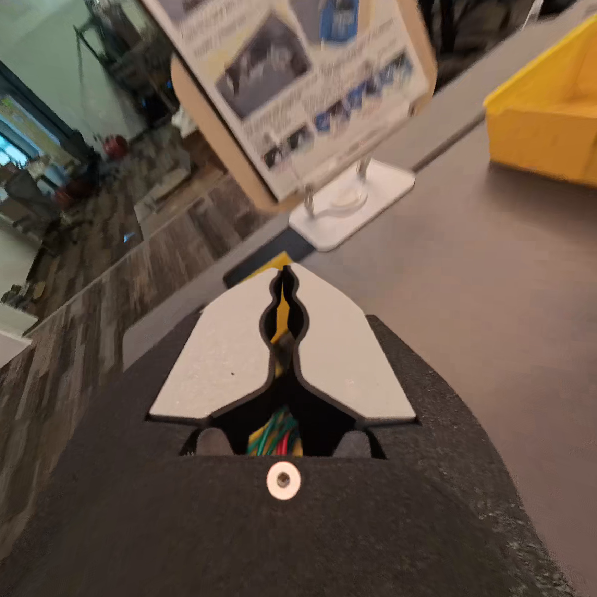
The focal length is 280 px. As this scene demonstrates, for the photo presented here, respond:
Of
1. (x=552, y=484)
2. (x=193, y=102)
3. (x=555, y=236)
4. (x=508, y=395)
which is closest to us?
(x=552, y=484)

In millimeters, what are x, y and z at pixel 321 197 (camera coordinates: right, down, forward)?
(48, -222, 592)

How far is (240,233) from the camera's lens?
198.1 cm

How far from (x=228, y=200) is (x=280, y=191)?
85.01 inches

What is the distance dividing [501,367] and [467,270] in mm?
135

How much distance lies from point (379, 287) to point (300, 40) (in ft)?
1.129

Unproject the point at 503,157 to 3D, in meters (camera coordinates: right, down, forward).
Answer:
(0.324, -0.227, 0.445)

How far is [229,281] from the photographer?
57.4cm

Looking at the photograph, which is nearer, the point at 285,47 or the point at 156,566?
the point at 156,566

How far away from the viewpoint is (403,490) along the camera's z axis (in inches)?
2.00

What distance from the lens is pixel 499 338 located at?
32.6 cm

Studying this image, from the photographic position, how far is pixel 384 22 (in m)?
0.360

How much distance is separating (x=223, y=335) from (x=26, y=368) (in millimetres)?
3214

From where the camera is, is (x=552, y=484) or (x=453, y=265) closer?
(x=552, y=484)

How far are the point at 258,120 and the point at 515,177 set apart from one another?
0.397m

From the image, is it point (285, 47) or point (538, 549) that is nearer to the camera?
point (538, 549)

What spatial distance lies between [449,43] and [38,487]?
3916mm

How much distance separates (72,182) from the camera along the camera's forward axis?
4.535 meters

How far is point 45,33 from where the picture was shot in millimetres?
4198

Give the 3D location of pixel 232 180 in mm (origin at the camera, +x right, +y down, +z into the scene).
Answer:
(-639, -1133, 2538)

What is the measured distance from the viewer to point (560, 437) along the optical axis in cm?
26.6

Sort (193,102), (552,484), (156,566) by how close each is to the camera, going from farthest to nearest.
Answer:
(193,102), (552,484), (156,566)

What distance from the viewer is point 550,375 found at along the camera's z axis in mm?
291
